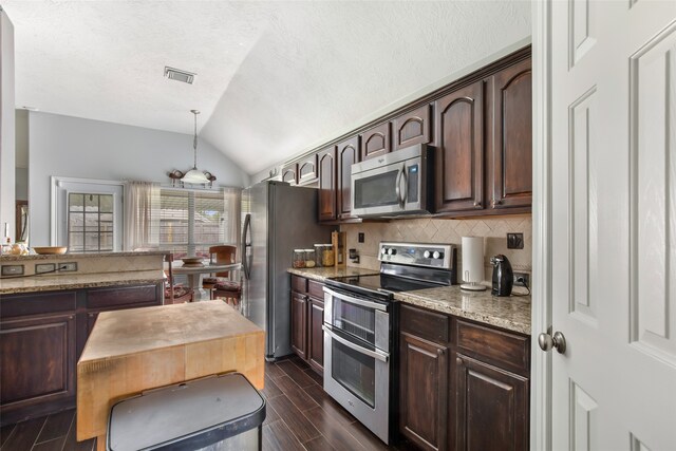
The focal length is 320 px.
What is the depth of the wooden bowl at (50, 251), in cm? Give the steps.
Endpoints: (34, 251), (66, 250)
Physical size ≈ 26.2 cm
Size in the image = sqrt((66 - 34)^2 + (251 - 250)^2) = 32 px
Depth = focal length * physical size / size in the image = 320 * 26.2 / 32 = 262.0 cm
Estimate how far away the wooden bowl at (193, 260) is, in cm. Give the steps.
Endpoints: (182, 261), (202, 259)
Physical size ≈ 25.0 cm
Size in the image = sqrt((202 - 182)^2 + (261 - 259)^2) = 20 px
Depth = focal length * physical size / size in the image = 320 * 25.0 / 20 = 400.0 cm
